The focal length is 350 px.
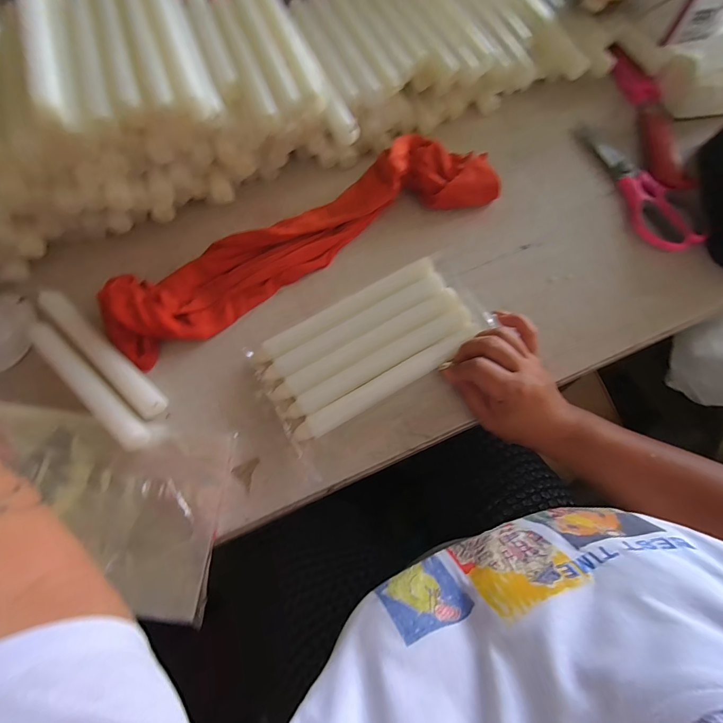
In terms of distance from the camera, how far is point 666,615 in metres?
0.16

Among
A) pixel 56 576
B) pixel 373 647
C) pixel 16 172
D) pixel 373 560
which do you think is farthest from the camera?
pixel 373 560

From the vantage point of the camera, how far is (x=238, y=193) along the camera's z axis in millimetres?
422

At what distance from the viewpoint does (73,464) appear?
315 mm

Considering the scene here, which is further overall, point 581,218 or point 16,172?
point 581,218

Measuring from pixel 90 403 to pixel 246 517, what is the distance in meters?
0.18

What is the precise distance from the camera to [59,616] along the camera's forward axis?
0.16 m

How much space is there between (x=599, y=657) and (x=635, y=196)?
1.507 feet

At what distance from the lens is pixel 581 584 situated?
0.638 ft

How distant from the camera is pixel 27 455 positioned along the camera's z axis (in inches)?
12.32

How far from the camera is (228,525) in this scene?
0.31m

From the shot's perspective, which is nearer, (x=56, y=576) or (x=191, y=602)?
(x=56, y=576)

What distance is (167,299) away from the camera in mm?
352

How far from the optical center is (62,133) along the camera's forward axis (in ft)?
0.95

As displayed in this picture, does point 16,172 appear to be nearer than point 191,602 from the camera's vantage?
No

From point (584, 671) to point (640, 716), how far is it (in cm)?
2.4

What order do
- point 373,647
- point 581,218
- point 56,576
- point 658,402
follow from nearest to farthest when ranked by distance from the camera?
point 56,576 → point 373,647 → point 581,218 → point 658,402

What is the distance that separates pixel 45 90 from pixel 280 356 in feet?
0.96

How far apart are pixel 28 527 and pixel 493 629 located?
26.0 centimetres

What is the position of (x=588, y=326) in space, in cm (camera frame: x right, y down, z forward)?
(23.8, -3.7, 36.2)

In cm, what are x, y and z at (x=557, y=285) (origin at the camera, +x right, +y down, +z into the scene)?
(21.4, -8.2, 37.6)

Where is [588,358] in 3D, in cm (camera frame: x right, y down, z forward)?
(23.2, -0.4, 35.3)

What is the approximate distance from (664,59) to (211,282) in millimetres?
631
